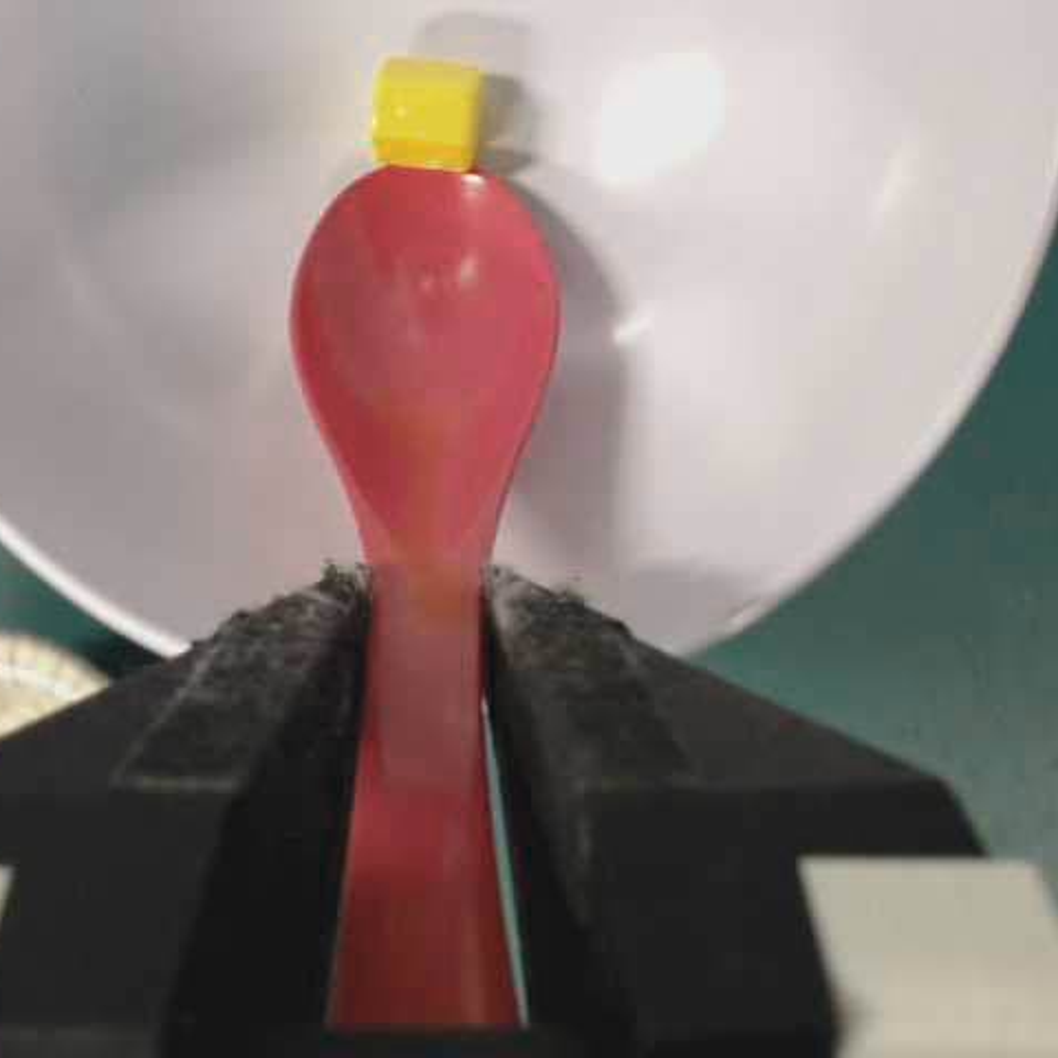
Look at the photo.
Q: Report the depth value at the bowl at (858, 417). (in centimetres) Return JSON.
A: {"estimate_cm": 17.8}
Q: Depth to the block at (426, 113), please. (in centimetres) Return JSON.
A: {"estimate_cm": 20.5}
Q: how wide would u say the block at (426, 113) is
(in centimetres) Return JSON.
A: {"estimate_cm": 1.6}
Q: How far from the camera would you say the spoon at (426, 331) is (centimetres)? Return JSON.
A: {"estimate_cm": 18.8}
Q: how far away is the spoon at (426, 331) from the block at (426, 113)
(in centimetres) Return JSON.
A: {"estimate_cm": 3.7}
